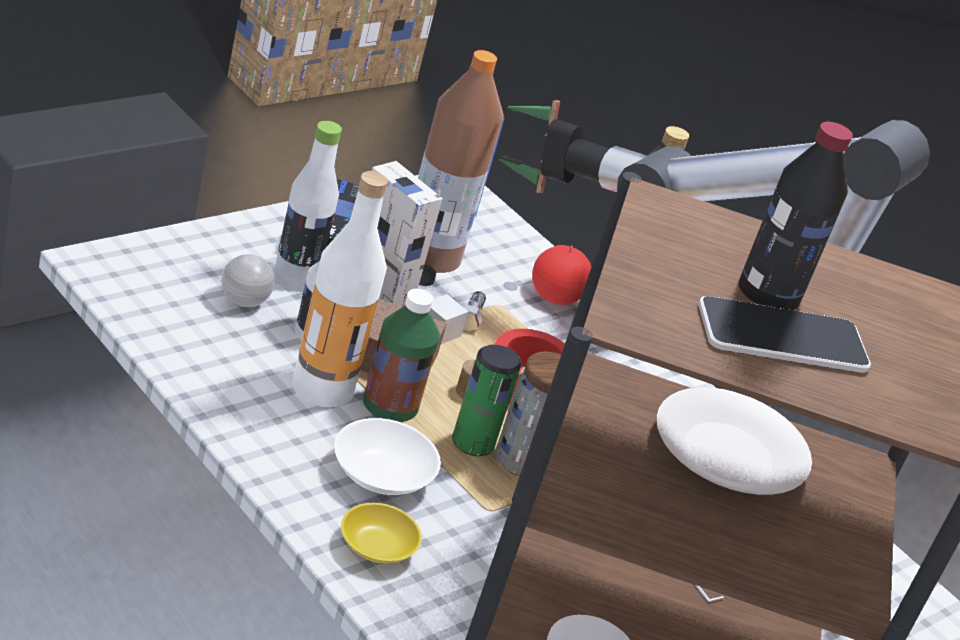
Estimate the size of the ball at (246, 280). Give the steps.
Physical size: about 6.5 cm
Endpoints: (221, 280), (274, 280)
Apparent size = 274 - 221 = 53 px
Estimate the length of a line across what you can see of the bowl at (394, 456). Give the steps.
Physical size: about 11.8 cm
Endpoints: (337, 456), (439, 456)
Apparent size = 439 - 337 = 102 px
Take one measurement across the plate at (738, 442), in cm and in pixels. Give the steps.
Physical size: about 16.6 cm
Endpoints: (661, 404), (806, 477)
Apparent size = sqrt((806 - 661)^2 + (477 - 404)^2) = 162 px
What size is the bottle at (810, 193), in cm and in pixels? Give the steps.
Physical size: about 18.4 cm
Endpoints: (765, 305), (838, 124)
Apparent size = sqrt((838 - 765)^2 + (305 - 124)^2) = 195 px
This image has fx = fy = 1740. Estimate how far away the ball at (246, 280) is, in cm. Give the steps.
Distance from the camera = focal length * physical size / apparent size = 1740 * 6.5 / 53 = 213.4 cm
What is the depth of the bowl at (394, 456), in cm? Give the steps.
Distance from the camera = focal length * physical size / apparent size = 1740 * 11.8 / 102 = 201.3 cm
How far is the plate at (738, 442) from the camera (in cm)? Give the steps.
Distance from the camera = focal length * physical size / apparent size = 1740 * 16.6 / 162 = 178.3 cm
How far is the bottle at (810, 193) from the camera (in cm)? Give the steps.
Distance from the camera = focal length * physical size / apparent size = 1740 * 18.4 / 195 = 164.2 cm
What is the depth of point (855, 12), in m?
5.65
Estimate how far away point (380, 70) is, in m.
4.41
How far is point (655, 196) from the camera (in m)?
1.75
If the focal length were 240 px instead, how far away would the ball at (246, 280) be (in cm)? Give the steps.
Distance from the camera = focal length * physical size / apparent size = 240 * 6.5 / 53 = 29.4 cm
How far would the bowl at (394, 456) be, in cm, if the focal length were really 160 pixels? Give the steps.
Distance from the camera = focal length * physical size / apparent size = 160 * 11.8 / 102 = 18.5 cm
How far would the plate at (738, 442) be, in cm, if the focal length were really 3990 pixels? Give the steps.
Distance from the camera = focal length * physical size / apparent size = 3990 * 16.6 / 162 = 408.9 cm
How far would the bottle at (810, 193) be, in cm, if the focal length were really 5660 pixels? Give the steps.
Distance from the camera = focal length * physical size / apparent size = 5660 * 18.4 / 195 = 534.1 cm
